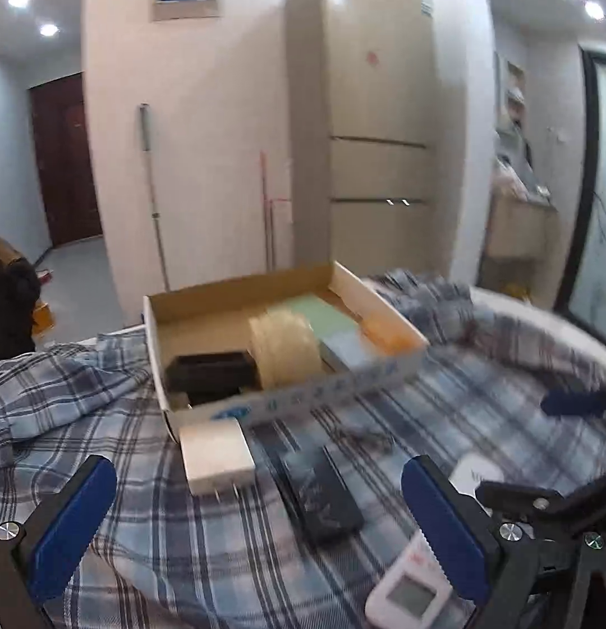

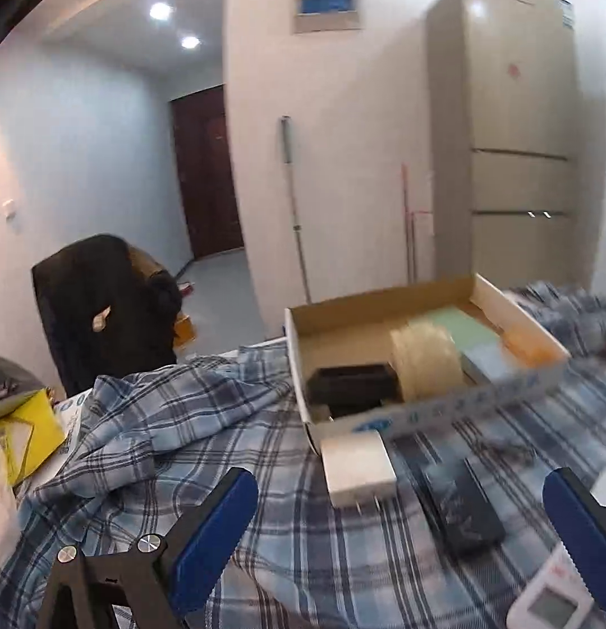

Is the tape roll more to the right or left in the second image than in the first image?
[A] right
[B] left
A
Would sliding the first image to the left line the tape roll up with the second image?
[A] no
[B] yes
A
